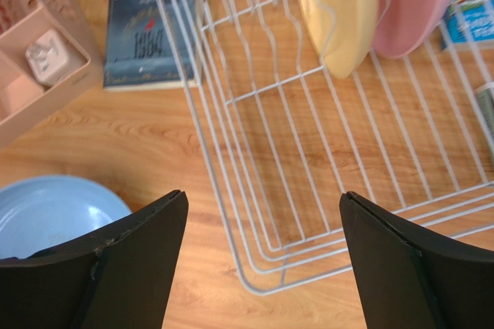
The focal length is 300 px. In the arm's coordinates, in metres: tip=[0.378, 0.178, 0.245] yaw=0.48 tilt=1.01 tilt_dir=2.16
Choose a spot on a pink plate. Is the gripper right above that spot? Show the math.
Pink plate: pixel (411, 17)
Where the gripper would land: (294, 197)
Error right in the image ≈ 0.131 m
Error up in the image ≈ 0.184 m
Image right, in the arm's axes = (cos(yaw), sin(yaw)) = (cos(0.48), sin(0.48)) = (0.887, 0.462)
Image up, in the arm's axes = (-sin(yaw), cos(yaw)) = (-0.462, 0.887)
Move = error right · image right + error up · image up = 0.131 · (0.887, 0.462) + 0.184 · (-0.462, 0.887) = (0.031, 0.224) m
Goal = tip + move = (0.378, 0.178) + (0.031, 0.224) = (0.409, 0.402) m
Length of the move = √(0.031² + 0.224²) = 0.226 m
Lined up (within 0.02 m)? 0.226 ≥ 0.02, so no
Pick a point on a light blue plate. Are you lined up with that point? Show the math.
Light blue plate: pixel (47, 209)
Where the gripper would land: (294, 197)
Error right in the image ≈ -0.309 m
Error up in the image ≈ -0.013 m
Image right, in the arm's axes = (cos(yaw), sin(yaw)) = (cos(0.48), sin(0.48)) = (0.887, 0.462)
Image up, in the arm's axes = (-sin(yaw), cos(yaw)) = (-0.462, 0.887)
Move = error right · image right + error up · image up = -0.309 · (0.887, 0.462) + (-0.013) · (-0.462, 0.887) = (-0.268, -0.154) m
Goal = tip + move = (0.378, 0.178) + (-0.268, -0.154) = (0.110, 0.024) m
Length of the move = √((-0.268)² + (-0.154)²) = 0.309 m
Lined up (within 0.02 m)? 0.309 ≥ 0.02, so no
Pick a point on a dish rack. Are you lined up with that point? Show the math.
Dish rack: pixel (378, 134)
Where the gripper would land: (294, 197)
Error right in the image ≈ 0.106 m
Error up in the image ≈ 0.078 m
Image right, in the arm's axes = (cos(yaw), sin(yaw)) = (cos(0.48), sin(0.48)) = (0.887, 0.462)
Image up, in the arm's axes = (-sin(yaw), cos(yaw)) = (-0.462, 0.887)
Move = error right · image right + error up · image up = 0.106 · (0.887, 0.462) + 0.078 · (-0.462, 0.887) = (0.058, 0.118) m
Goal = tip + move = (0.378, 0.178) + (0.058, 0.118) = (0.436, 0.296) m
Length of the move = √(0.058² + 0.118²) = 0.131 m
Lined up (within 0.02 m)? 0.131 ≥ 0.02, so no
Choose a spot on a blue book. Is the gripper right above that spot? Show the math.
Blue book: pixel (141, 64)
Where the gripper would land: (294, 197)
Error right in the image ≈ -0.207 m
Error up in the image ≈ 0.187 m
Image right, in the arm's axes = (cos(yaw), sin(yaw)) = (cos(0.48), sin(0.48)) = (0.887, 0.462)
Image up, in the arm's axes = (-sin(yaw), cos(yaw)) = (-0.462, 0.887)
Move = error right · image right + error up · image up = -0.207 · (0.887, 0.462) + 0.187 · (-0.462, 0.887) = (-0.270, 0.070) m
Goal = tip + move = (0.378, 0.178) + (-0.270, 0.070) = (0.108, 0.248) m
Length of the move = √((-0.270)² + 0.070²) = 0.279 m
Lined up (within 0.02 m)? 0.279 ≥ 0.02, so no
